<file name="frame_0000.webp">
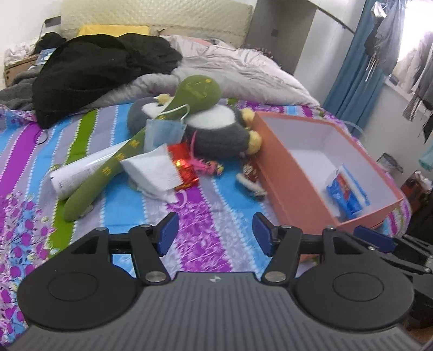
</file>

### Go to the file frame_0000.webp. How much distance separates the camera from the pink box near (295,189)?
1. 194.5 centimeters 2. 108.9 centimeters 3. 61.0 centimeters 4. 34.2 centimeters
4

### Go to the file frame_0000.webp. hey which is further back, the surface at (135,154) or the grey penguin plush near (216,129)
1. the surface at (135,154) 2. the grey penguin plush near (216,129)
2

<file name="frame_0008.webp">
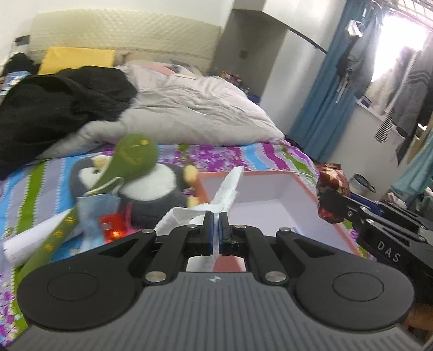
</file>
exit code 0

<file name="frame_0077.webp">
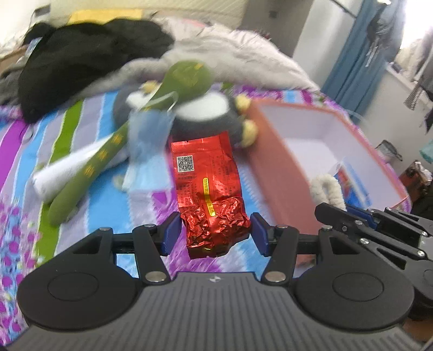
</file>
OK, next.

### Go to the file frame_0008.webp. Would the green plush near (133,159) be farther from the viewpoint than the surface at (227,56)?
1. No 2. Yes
1

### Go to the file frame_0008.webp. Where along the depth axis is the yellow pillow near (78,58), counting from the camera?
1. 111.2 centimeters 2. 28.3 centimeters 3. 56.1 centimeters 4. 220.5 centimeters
1

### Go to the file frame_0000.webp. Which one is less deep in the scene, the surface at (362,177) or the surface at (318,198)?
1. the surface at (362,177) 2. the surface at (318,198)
2

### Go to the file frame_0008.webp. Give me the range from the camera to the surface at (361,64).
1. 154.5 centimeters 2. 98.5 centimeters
2

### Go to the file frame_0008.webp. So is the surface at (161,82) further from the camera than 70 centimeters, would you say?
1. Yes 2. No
1

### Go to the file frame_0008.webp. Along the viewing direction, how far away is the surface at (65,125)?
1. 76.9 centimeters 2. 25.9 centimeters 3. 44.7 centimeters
3

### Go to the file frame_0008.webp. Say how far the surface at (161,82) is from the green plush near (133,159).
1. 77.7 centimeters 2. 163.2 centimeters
1

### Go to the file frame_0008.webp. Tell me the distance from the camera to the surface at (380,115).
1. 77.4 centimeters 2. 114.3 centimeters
2

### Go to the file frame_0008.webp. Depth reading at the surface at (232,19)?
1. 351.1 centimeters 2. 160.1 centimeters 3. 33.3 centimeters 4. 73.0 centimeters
2

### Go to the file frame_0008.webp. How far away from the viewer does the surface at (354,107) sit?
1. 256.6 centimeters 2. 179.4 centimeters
2

